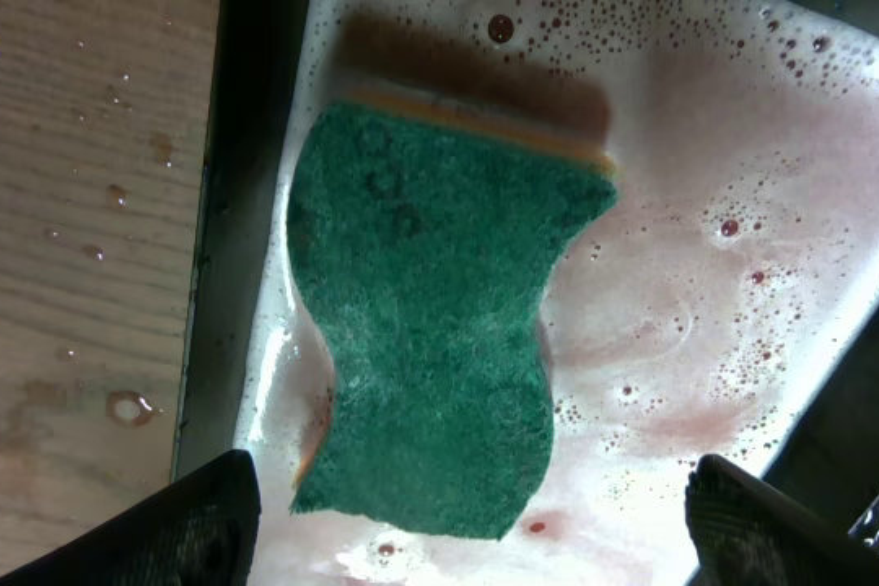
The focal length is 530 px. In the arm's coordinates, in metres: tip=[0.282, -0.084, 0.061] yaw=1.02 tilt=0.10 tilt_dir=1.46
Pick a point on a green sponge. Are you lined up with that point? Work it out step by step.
Green sponge: pixel (440, 214)
Where the gripper would land: (453, 351)
Offset right in the image ≈ -0.003 m
Offset up in the image ≈ 0.037 m
Image right, in the arm's axes = (cos(yaw), sin(yaw)) = (cos(1.02), sin(1.02)) = (0.523, 0.852)
Image up, in the arm's axes = (-sin(yaw), cos(yaw)) = (-0.852, 0.523)
Move = offset right × image right + offset up × image up = -0.003 × (0.523, 0.852) + 0.037 × (-0.852, 0.523) = (-0.033, 0.017) m
Target = tip + move = (0.282, -0.084) + (-0.033, 0.017) = (0.249, -0.067) m
Distance to move = √((-0.033)² + 0.017²) = 0.037 m
Lined up (within 0.02 m)? 0.037 ≥ 0.02, so no
